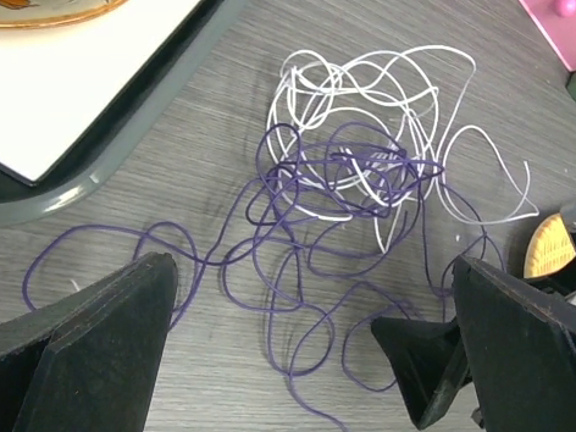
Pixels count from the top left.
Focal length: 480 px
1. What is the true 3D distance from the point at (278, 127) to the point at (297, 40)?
Close to 6 cm.
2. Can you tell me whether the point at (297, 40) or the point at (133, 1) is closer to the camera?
The nearer one is the point at (133, 1).
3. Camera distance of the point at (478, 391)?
Close to 13 cm.
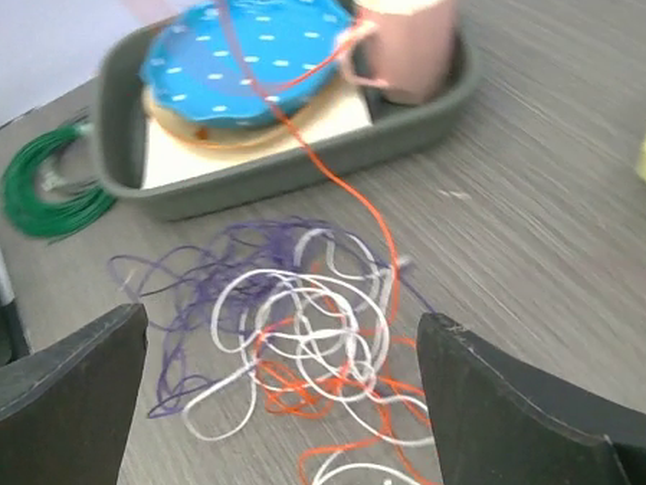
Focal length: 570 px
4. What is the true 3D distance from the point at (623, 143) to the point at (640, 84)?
Close to 7 cm.
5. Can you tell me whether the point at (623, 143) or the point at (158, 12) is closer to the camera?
The nearer one is the point at (623, 143).
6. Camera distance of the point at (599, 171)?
Close to 47 cm.
